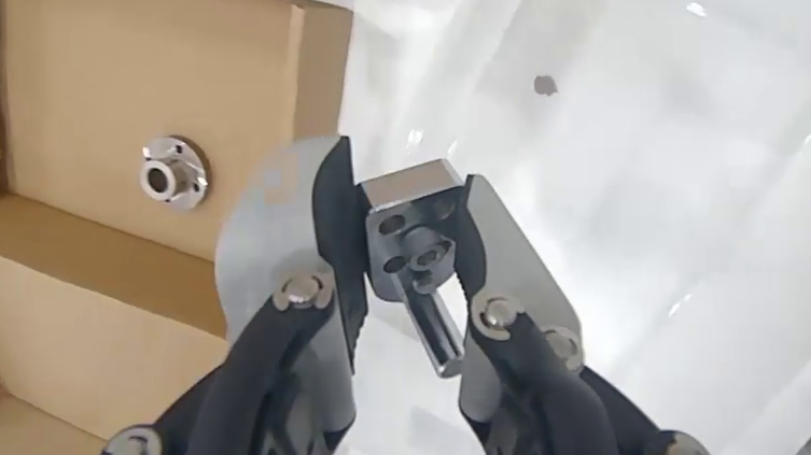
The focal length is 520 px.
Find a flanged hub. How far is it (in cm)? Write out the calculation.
Pixel: (176, 168)
Endpoints: (173, 136), (173, 208)
Apparent size = 208 − 136 = 72 px
Physical size ≈ 5.1 cm
Depth = focal length × physical size ÷ apparent size = 520 × 5.1 ÷ 72 = 36.8 cm
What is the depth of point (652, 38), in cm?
26.6
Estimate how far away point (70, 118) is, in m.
0.377
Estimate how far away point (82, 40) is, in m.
0.355
